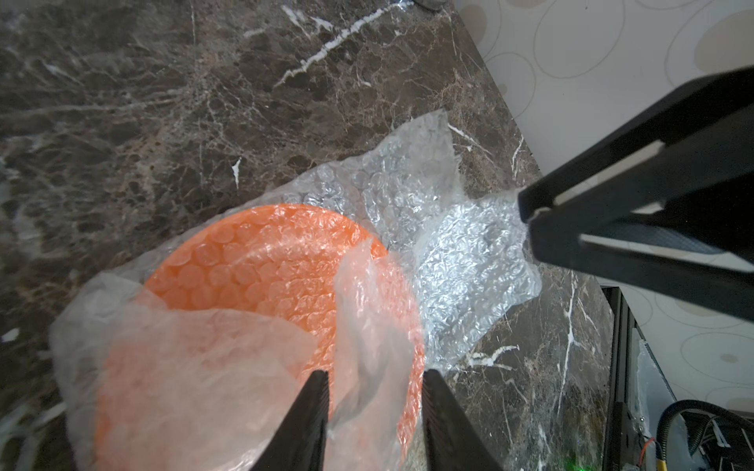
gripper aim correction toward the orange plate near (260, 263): 54 mm to the left, then 20 mm up
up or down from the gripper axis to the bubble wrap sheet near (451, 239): down
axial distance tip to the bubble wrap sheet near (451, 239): 147 mm
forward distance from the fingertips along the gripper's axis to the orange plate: 43 mm
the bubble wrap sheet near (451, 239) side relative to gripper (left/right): right
